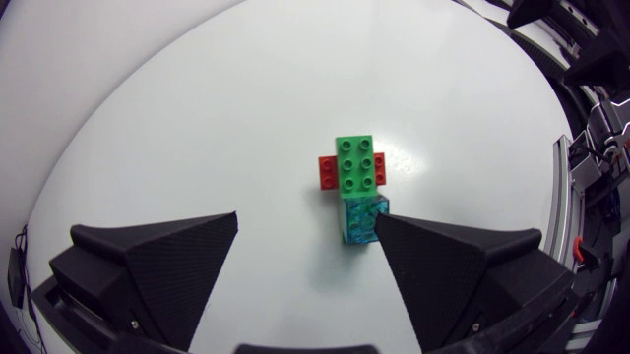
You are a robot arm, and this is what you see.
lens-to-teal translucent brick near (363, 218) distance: 5.8 inches
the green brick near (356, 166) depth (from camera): 7.1 inches
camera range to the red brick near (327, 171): 7.8 inches
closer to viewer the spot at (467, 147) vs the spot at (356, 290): The spot at (356, 290)
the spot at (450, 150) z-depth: 9.4 inches
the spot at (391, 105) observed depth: 10.9 inches
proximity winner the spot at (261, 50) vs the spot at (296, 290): The spot at (296, 290)
